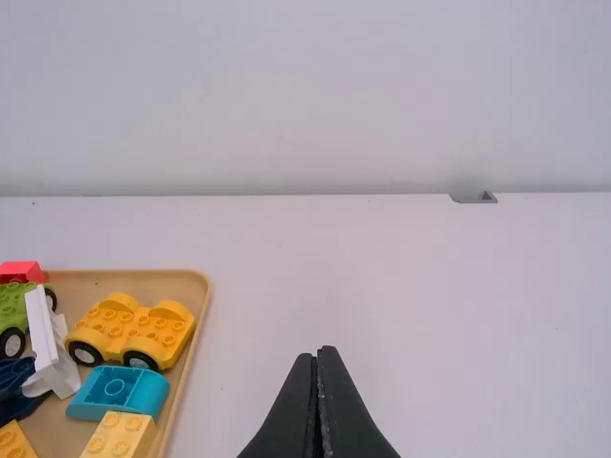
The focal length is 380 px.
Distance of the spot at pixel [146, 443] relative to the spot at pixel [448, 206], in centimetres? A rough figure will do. 46
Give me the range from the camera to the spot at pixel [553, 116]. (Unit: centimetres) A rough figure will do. 53
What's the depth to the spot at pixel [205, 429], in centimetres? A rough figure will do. 27
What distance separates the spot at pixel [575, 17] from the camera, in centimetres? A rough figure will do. 47
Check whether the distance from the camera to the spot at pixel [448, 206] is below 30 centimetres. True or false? False
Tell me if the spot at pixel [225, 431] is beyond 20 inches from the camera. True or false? False
